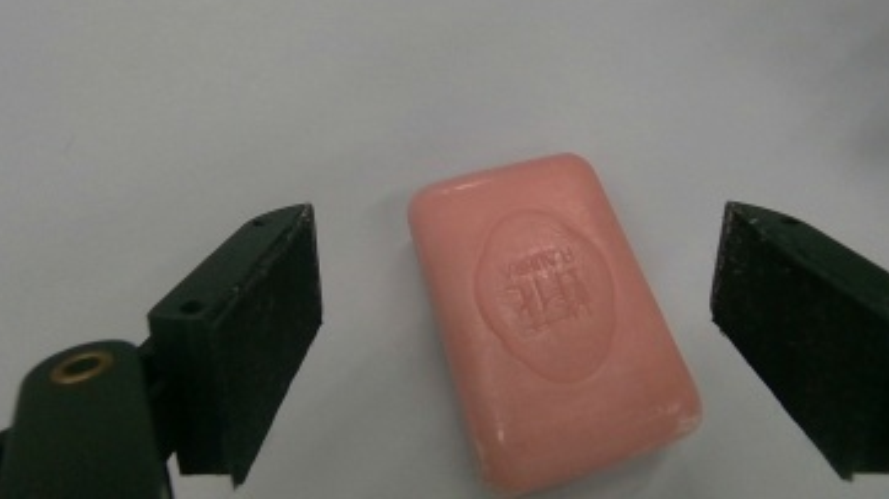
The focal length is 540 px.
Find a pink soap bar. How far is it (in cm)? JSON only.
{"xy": [575, 387], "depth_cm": 11.8}
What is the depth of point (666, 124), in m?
0.183
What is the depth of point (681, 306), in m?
0.153
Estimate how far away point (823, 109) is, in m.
0.186
